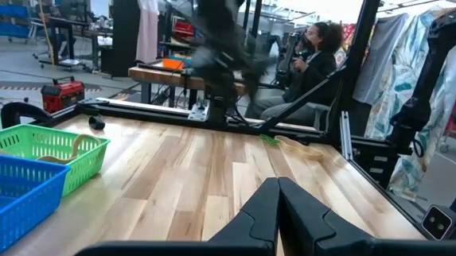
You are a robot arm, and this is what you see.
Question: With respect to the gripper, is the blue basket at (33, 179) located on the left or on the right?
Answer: left

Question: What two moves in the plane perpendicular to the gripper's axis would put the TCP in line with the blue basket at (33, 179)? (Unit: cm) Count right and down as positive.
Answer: [-30.1, 9.9]

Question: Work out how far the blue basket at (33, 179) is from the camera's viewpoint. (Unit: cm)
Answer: 33.1

